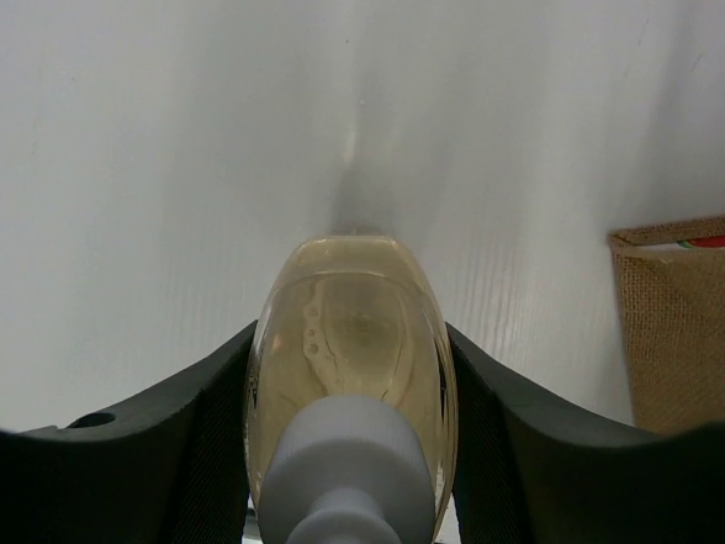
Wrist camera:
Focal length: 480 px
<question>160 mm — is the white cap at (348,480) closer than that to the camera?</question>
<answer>Yes</answer>
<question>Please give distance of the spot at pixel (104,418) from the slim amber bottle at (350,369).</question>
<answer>60 mm</answer>
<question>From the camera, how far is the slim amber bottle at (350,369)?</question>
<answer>122 mm</answer>
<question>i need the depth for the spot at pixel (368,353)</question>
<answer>126 mm</answer>
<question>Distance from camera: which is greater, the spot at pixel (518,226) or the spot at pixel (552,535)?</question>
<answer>The spot at pixel (518,226)</answer>
